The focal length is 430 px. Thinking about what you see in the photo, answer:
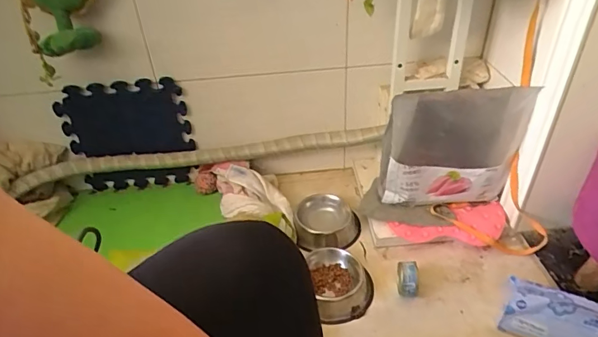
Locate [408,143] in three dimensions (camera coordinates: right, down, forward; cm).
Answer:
(23.7, -5.5, 94.0)

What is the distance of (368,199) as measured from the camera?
3.563 ft

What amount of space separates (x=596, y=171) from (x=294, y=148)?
2.098 feet

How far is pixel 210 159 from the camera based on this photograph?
1.126m

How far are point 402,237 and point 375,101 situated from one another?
37.0 cm

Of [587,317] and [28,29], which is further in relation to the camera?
[28,29]

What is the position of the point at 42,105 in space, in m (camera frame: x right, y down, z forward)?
(-0.620, -0.152, 1.051)

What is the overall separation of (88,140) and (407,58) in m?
0.813

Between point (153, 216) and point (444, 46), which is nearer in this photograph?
point (444, 46)

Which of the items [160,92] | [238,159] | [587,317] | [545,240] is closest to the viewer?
[587,317]

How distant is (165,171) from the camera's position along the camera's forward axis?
1.140 metres

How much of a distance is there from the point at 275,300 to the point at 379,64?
65.5 centimetres

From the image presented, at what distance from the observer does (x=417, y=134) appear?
3.031ft

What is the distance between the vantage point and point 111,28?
96.4 cm

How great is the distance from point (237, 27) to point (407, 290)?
641 mm

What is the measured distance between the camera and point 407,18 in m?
0.917

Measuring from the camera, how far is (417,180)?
96.6 cm

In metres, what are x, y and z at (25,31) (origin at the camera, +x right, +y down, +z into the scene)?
(-0.526, -0.263, 0.835)

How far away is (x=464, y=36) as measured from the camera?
0.988 meters

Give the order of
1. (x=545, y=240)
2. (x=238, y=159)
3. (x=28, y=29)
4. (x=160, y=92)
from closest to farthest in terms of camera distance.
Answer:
(x=28, y=29) → (x=545, y=240) → (x=160, y=92) → (x=238, y=159)

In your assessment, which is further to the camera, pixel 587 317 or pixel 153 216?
pixel 153 216

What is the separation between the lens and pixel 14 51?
88.0cm

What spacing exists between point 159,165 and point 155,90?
0.664 feet
